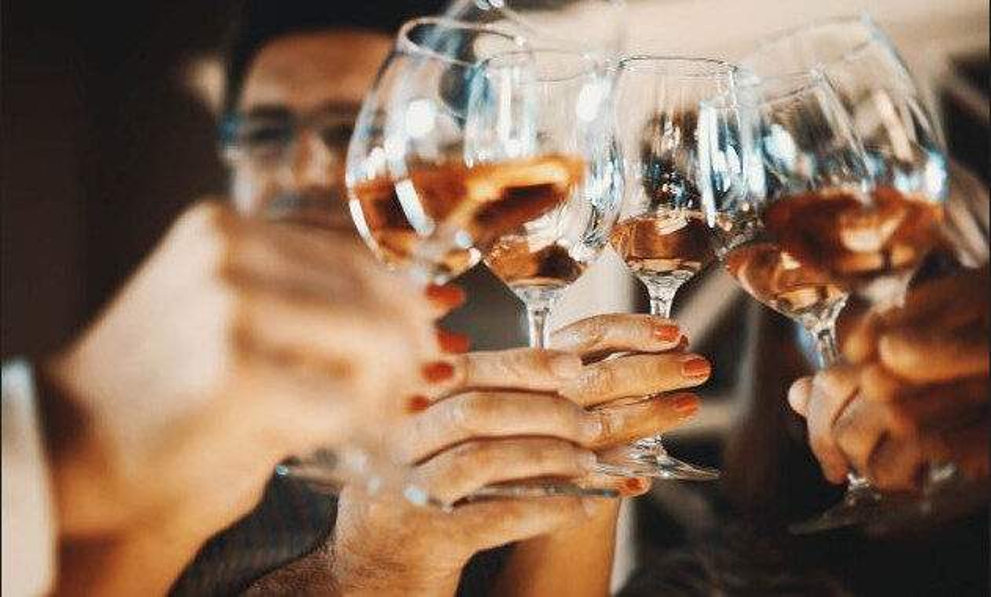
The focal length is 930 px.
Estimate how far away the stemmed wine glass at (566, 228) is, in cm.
46.7
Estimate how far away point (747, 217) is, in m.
0.467
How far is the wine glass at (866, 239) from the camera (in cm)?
43.7
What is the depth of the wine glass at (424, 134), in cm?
45.2
